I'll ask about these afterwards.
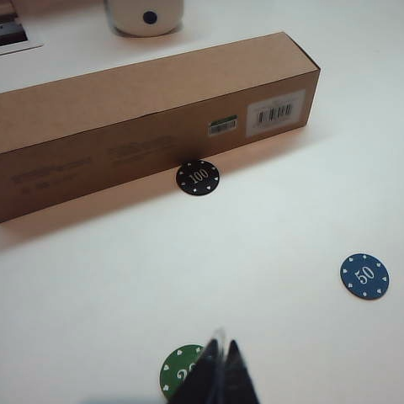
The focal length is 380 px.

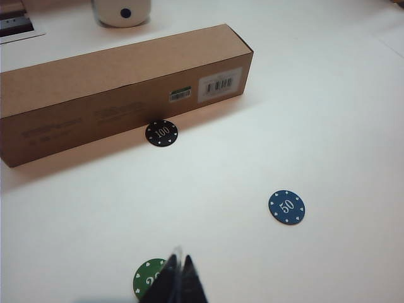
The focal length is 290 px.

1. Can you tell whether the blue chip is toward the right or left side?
right
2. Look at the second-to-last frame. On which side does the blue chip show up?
right
